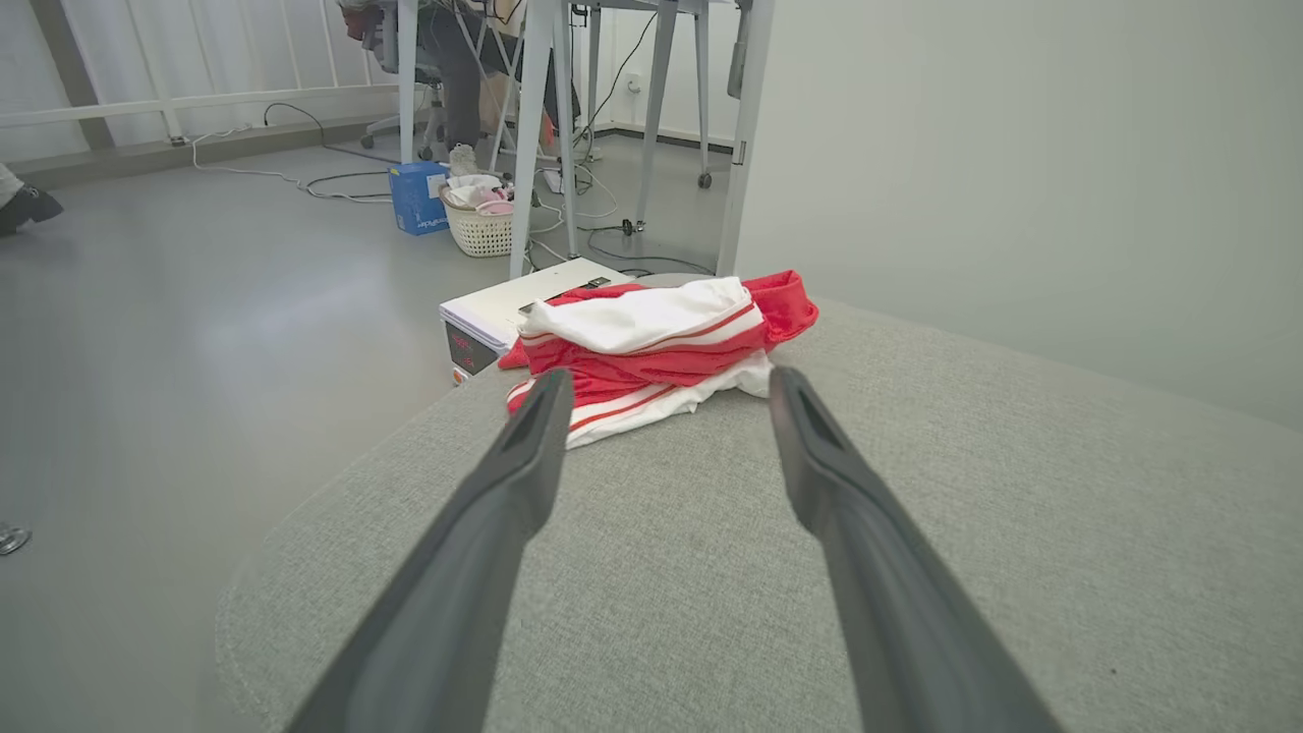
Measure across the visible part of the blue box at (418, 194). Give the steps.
Real span ≈ 21.5 cm
Endpoints: (418, 162), (419, 234)
Span in the image = √((419 − 418)² + (234 − 162)²) = 72 px
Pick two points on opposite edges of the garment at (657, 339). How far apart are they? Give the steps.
Real span ≈ 8.3 cm
Endpoints: (644, 288), (678, 413)
Span in the image = √((678 − 644)² + (413 − 288)²) = 130 px
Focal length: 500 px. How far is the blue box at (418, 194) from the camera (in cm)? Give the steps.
Depth = focal length × real span ÷ span in the image = 500 × 21.5 ÷ 72 = 149.3 cm
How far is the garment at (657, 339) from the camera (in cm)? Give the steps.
Depth = focal length × real span ÷ span in the image = 500 × 8.3 ÷ 130 = 31.9 cm
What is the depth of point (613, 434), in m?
0.304
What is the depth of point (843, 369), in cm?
37.8
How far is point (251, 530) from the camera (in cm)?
68.5
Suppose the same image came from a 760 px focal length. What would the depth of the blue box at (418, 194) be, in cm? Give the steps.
Depth = focal length × real span ÷ span in the image = 760 × 21.5 ÷ 72 = 226.9 cm
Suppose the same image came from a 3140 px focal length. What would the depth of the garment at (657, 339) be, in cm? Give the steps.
Depth = focal length × real span ÷ span in the image = 3140 × 8.3 ÷ 130 = 200.5 cm
